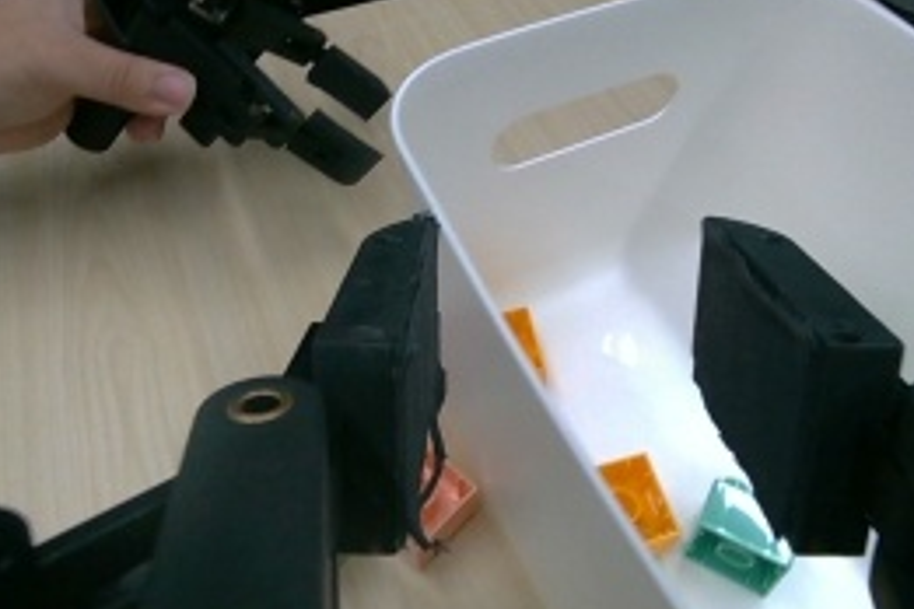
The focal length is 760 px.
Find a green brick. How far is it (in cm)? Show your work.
Position in the image: (737, 537)
Edges: (702, 511), (791, 559)
Size in pixels = sqrt((791 - 702)^2 + (559 - 511)^2) = 101 px
True size ≈ 3.4 cm
Distance = focal length * true size / size in pixels = 760 * 3.4 / 101 = 25.6 cm
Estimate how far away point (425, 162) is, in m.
0.259
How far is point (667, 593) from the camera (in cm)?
13.6
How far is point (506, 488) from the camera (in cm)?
24.7
